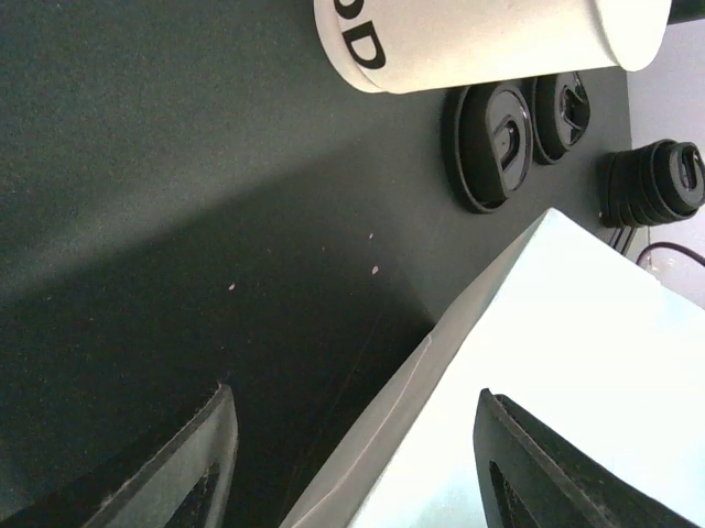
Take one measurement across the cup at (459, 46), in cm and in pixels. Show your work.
Physical size ≈ 12.1 cm
Edge pixels: (324, 46), (659, 46)
Apparent size = 659 - 324 = 335 px
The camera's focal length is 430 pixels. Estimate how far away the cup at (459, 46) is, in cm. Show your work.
Distance = focal length * physical size / apparent size = 430 * 12.1 / 335 = 15.5 cm
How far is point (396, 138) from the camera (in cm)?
22.1
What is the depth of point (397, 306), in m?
0.232
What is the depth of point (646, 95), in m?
0.571
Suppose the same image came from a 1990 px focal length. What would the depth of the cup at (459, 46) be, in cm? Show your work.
Distance = focal length * physical size / apparent size = 1990 * 12.1 / 335 = 71.9 cm
